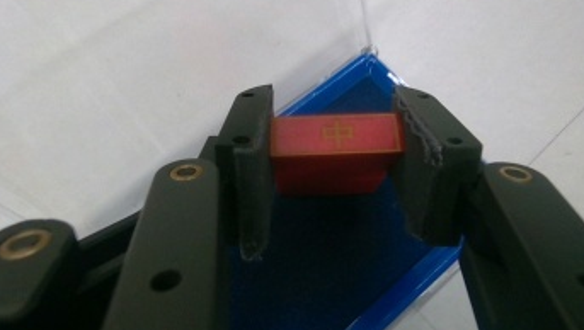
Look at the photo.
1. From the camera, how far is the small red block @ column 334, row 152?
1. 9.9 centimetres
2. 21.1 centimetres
1
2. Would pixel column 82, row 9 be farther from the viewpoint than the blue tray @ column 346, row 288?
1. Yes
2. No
1
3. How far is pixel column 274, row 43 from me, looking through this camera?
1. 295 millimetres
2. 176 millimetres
2
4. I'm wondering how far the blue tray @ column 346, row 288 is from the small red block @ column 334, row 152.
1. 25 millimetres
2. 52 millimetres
2
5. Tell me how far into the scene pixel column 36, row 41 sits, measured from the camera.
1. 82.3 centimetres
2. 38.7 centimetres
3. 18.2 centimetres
3
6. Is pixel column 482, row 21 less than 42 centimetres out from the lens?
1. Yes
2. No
1
